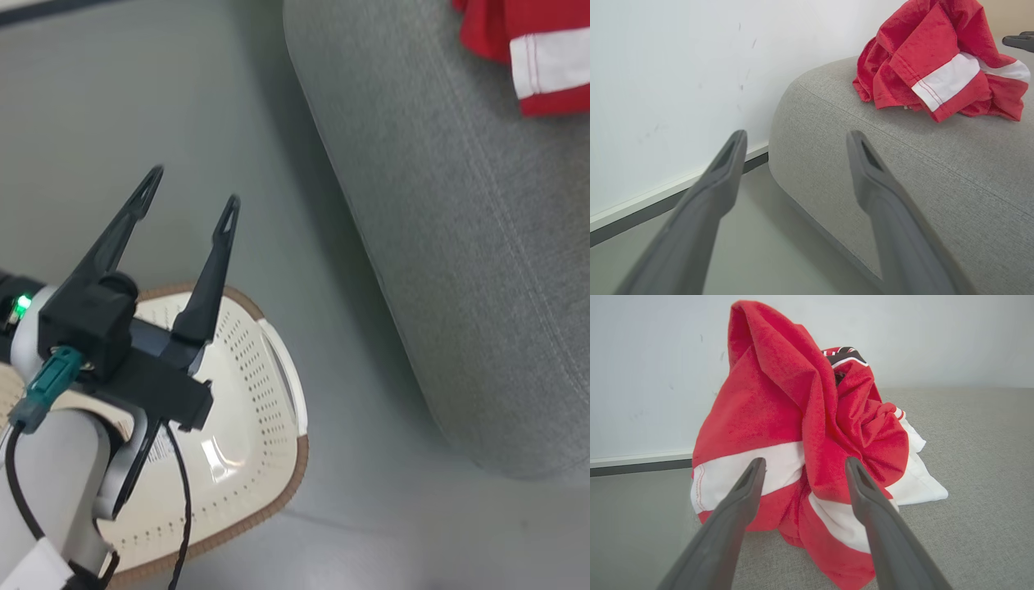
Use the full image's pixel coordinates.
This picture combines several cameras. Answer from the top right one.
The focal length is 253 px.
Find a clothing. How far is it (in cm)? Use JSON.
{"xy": [928, 56], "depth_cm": 31.6}
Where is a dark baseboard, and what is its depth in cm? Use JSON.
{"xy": [619, 222], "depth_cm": 49.1}
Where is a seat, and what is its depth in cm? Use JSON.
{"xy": [980, 180], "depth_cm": 28.7}
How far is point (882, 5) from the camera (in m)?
0.766
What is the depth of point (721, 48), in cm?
48.1
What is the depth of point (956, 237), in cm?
29.0
